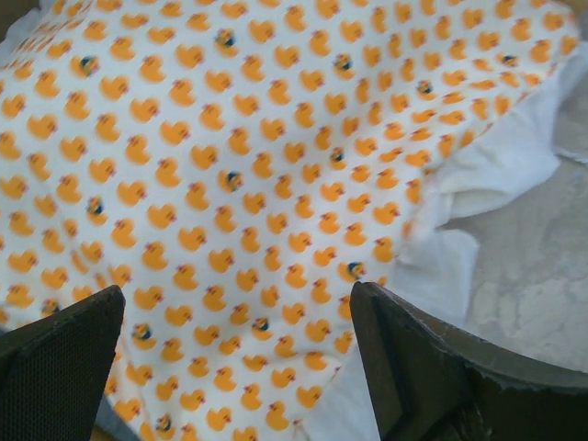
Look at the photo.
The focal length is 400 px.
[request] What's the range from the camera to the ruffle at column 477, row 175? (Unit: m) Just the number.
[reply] 0.279
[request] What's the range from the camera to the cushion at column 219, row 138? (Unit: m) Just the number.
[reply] 0.235
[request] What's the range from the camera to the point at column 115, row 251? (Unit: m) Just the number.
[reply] 0.227
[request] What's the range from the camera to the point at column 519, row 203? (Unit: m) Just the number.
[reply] 0.425
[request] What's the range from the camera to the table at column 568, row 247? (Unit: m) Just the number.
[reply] 0.419
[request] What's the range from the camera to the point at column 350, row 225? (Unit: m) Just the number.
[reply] 0.266
